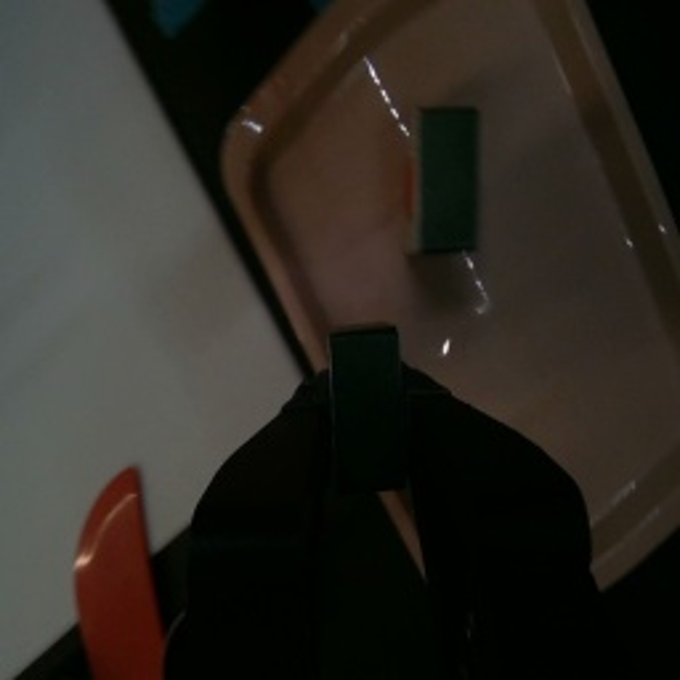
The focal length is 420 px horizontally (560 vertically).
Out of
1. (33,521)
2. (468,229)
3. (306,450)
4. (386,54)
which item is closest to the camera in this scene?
(306,450)

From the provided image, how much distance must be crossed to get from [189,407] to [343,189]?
10.0 cm

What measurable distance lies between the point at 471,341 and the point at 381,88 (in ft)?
0.30

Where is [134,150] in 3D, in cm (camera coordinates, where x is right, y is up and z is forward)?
(-8.8, 6.0, 17.4)

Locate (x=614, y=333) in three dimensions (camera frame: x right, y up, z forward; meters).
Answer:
(0.122, 0.003, 0.185)

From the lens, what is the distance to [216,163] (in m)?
0.18

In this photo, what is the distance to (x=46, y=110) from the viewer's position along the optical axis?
6.77 inches

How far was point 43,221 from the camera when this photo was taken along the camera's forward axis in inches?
6.98

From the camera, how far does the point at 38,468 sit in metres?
0.19

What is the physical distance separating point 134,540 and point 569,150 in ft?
0.77

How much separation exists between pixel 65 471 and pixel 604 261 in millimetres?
254

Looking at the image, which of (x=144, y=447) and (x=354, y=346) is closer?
(x=354, y=346)

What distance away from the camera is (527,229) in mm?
180

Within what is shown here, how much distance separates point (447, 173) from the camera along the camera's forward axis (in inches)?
5.62

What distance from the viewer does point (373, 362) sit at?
4.59 inches

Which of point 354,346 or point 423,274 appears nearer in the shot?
point 354,346

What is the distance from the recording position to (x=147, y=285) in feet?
0.59
